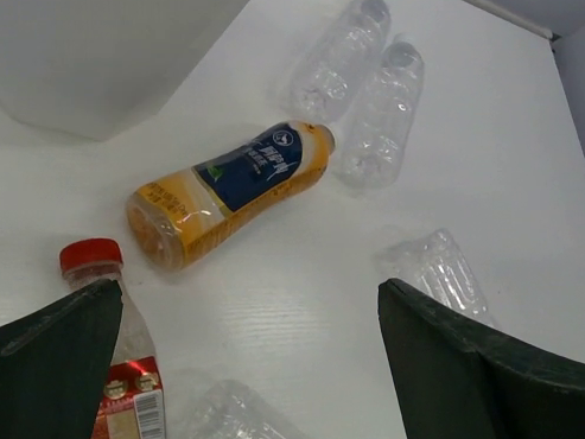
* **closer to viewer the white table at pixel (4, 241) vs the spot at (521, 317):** the white table at pixel (4, 241)
